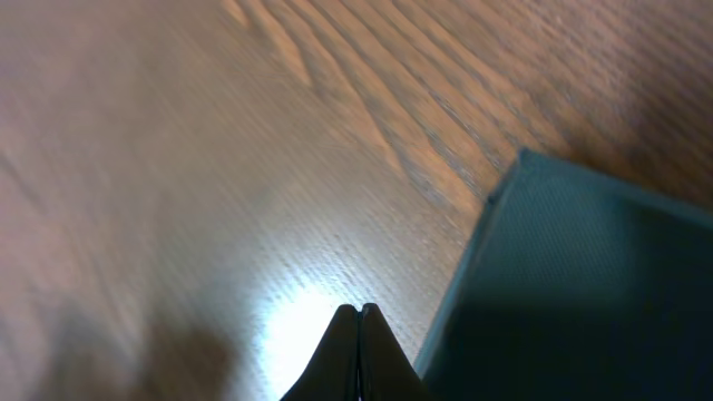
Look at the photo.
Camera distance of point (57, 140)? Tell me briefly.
245 mm from the camera.

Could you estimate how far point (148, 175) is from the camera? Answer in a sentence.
It's 222 mm away.

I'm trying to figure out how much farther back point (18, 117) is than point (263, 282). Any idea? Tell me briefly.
By about 64 mm.

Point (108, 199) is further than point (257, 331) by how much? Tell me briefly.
Looks like 36 mm.

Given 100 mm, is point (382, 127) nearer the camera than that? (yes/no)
no

